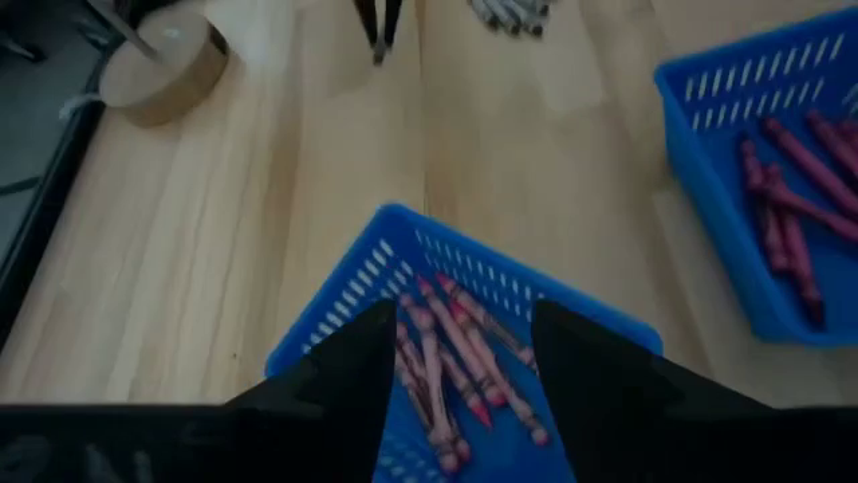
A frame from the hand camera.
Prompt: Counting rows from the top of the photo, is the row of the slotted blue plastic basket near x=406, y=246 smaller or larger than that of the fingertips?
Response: smaller

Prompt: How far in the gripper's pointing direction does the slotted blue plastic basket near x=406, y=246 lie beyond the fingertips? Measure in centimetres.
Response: 14.2 cm

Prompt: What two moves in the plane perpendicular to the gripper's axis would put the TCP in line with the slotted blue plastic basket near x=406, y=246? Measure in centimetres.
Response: left: 2.5 cm and down: 3.2 cm

